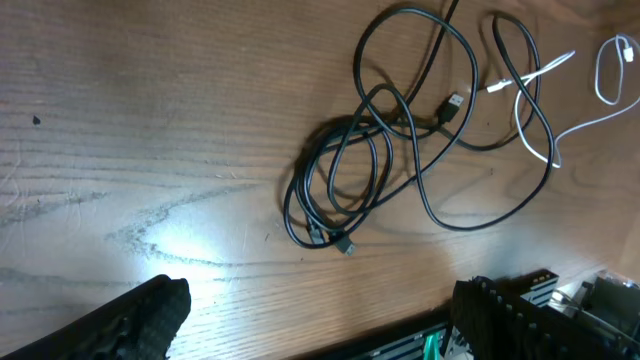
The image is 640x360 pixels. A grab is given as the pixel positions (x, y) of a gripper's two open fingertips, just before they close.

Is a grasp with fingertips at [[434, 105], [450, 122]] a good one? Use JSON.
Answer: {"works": true}

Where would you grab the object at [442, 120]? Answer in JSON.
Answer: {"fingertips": [[434, 102], [450, 124]]}

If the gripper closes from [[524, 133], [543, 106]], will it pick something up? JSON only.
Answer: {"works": true}

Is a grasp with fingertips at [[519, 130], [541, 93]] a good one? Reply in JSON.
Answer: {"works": true}

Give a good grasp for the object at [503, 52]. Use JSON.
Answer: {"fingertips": [[517, 121], [538, 92]]}

